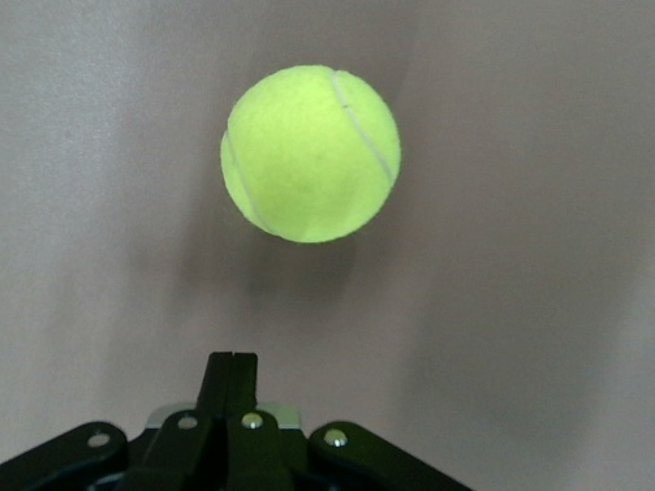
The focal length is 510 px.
How far should the jaws open to grab the tennis ball?
Options: 16.5 cm | 9.7 cm | 3.3 cm | 5.6 cm
Answer:
5.6 cm
From the camera, how far is the tennis ball?
Options: 15.1 cm | 5.4 cm | 25.1 cm | 9.0 cm
Answer:
15.1 cm
